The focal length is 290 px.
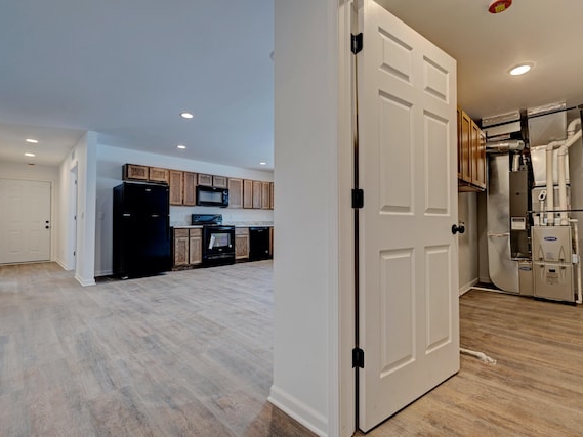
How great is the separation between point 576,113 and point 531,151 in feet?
2.41

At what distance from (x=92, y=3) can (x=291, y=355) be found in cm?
249

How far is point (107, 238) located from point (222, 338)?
421 centimetres

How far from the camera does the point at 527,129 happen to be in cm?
371

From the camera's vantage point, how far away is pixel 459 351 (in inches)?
76.3

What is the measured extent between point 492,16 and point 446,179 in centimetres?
126

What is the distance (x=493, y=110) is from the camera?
3563 mm

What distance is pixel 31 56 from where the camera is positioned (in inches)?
101

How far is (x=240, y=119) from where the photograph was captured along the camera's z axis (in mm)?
4074

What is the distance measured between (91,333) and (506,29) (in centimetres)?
412

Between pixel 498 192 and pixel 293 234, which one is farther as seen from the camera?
pixel 498 192

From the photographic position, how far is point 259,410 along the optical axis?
4.89 ft

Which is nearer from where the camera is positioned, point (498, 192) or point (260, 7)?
point (260, 7)

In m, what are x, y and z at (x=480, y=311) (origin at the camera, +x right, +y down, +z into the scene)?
(2.04, 1.01, 3.07)

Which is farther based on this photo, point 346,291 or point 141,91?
point 141,91

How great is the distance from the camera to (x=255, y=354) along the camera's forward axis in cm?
215

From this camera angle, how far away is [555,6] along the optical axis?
1.85 m

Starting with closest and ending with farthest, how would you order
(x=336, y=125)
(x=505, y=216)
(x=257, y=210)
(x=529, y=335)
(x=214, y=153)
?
1. (x=336, y=125)
2. (x=529, y=335)
3. (x=505, y=216)
4. (x=214, y=153)
5. (x=257, y=210)

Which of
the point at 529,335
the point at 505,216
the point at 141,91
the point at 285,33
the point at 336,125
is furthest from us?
the point at 505,216

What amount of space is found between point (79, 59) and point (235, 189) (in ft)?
15.7

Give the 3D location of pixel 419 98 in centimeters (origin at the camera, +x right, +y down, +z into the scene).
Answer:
(71, -66, 158)

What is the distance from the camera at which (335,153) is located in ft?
4.09

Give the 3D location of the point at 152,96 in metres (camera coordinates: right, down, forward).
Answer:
(-1.58, -1.38, 3.36)
